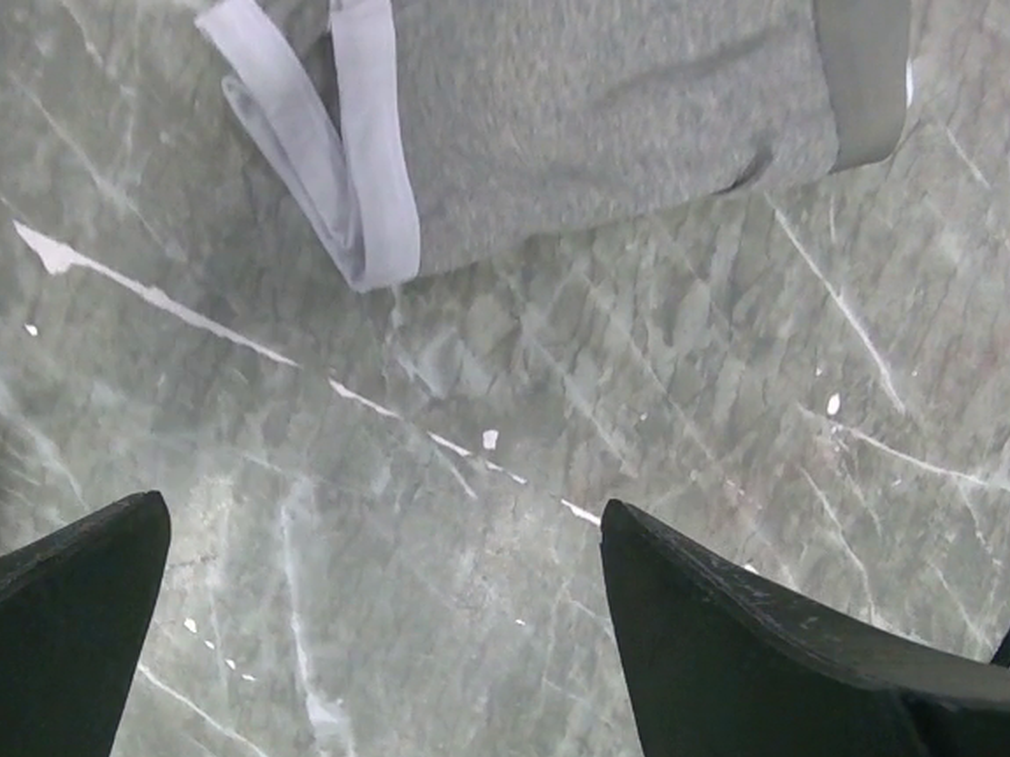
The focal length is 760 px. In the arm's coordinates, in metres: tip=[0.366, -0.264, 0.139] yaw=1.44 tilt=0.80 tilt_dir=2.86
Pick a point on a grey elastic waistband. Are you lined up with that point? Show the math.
Grey elastic waistband: at (866, 130)
Where the gripper would land if lowered straight down: (340, 441)
Gap right in the image ≈ 0.185 m
Gap up in the image ≈ 0.113 m
Image right, in the arm's axes = (cos(yaw), sin(yaw)) = (cos(1.44), sin(1.44)) = (0.130, 0.991)
Image up, in the arm's axes = (-sin(yaw), cos(yaw)) = (-0.991, 0.130)
Move = gap right × image right + gap up × image up = 0.185 × (0.130, 0.991) + 0.113 × (-0.991, 0.130) = (-0.088, 0.198) m
Goal = tip + move = (0.366, -0.264) + (-0.088, 0.198) = (0.278, -0.066) m
Length of the move = √((-0.088)² + 0.198²) = 0.217 m
Lined up (within 0.02 m)? 0.217 ≥ 0.02, so no
